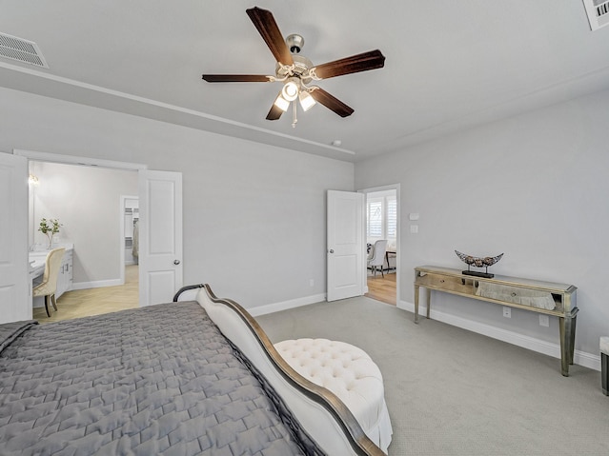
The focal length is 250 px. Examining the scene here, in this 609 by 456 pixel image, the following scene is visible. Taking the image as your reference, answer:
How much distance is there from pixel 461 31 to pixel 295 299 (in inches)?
149

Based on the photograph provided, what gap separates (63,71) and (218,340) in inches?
104

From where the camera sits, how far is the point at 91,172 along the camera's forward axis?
5.37 metres

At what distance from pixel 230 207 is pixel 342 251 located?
7.21 ft

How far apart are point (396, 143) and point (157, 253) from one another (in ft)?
12.0

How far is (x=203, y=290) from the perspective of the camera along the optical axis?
2238 millimetres

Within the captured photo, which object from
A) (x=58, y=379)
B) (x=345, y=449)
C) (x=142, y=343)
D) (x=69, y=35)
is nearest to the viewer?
(x=345, y=449)

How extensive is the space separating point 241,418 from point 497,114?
373cm

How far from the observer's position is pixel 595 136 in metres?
2.42

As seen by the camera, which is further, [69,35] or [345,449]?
[69,35]

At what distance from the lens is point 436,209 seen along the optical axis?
145 inches

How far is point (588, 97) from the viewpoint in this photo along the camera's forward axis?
8.04ft

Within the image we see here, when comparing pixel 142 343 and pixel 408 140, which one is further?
pixel 408 140

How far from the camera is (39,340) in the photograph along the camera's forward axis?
56.6 inches

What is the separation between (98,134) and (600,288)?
536 cm

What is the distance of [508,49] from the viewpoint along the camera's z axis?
6.13 feet

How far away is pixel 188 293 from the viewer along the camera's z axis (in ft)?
8.08

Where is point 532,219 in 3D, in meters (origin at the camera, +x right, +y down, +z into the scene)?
(2.55, -0.09, 2.80)

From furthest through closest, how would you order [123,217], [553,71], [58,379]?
[123,217], [553,71], [58,379]

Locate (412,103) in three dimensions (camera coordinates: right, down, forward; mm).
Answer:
(1151, -1331, 2670)

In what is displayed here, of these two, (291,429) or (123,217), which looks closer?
(291,429)

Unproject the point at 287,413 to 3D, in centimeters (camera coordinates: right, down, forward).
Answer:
(-6, 68, 92)

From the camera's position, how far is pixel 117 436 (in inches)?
30.6
